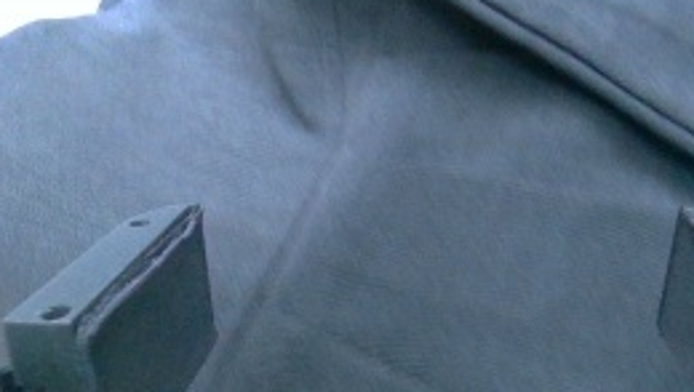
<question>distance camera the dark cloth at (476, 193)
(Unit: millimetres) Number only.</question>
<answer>196</answer>
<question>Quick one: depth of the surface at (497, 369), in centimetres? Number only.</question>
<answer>16</answer>
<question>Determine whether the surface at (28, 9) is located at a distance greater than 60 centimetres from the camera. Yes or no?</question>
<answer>no</answer>
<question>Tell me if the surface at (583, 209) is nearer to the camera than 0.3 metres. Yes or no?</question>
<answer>yes</answer>
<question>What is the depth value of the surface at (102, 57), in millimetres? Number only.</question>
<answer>259</answer>
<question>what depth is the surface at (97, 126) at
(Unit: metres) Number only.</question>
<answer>0.24</answer>
